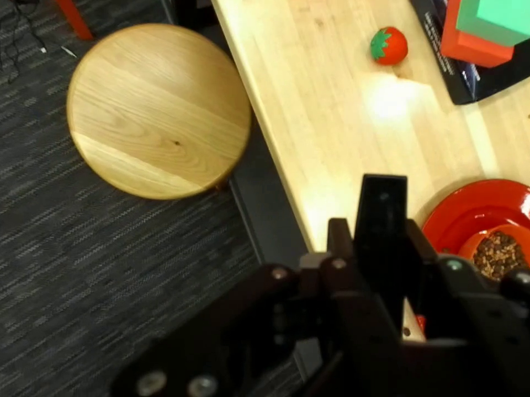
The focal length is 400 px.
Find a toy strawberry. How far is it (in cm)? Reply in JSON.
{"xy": [389, 46], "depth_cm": 48.7}
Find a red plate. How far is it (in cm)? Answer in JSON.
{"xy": [451, 209], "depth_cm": 53.2}
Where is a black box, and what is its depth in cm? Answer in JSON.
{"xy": [465, 91], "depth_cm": 51.9}
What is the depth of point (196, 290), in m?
1.46
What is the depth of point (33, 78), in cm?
135.6
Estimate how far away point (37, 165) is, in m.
1.35
